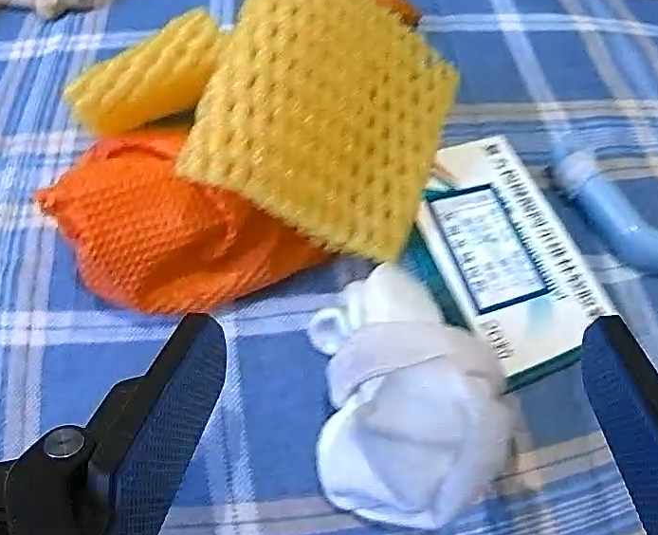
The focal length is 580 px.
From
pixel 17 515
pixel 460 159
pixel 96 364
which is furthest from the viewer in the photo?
pixel 460 159

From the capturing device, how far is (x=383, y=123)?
17.6 cm

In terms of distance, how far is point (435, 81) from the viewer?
19.0 cm

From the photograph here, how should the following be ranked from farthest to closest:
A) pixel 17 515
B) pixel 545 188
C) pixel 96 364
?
1. pixel 545 188
2. pixel 96 364
3. pixel 17 515

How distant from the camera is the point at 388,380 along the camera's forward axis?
0.14 m

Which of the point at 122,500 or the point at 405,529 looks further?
the point at 405,529

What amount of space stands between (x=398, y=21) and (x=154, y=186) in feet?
0.31

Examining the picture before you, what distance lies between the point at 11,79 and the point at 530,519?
285 mm

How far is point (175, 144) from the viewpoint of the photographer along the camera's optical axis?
0.569 ft

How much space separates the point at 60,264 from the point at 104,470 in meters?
0.14

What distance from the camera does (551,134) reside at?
0.25m

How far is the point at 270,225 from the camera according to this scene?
18.2cm

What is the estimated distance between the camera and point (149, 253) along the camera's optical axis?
16.7 cm

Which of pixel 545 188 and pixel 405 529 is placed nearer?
pixel 405 529

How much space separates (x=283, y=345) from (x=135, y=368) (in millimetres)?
49

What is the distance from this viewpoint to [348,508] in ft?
0.51

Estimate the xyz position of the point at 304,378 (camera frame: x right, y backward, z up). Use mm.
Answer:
(-8, -185, -36)

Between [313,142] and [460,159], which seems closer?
[313,142]

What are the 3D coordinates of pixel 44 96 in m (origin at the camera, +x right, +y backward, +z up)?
(-0.135, -0.241, 0.073)

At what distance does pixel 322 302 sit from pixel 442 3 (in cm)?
19.0

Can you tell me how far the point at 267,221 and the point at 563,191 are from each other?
0.402 ft

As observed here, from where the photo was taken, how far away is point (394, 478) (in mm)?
131

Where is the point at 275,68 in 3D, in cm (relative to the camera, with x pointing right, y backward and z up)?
(-1.5, -15.1, 5.3)
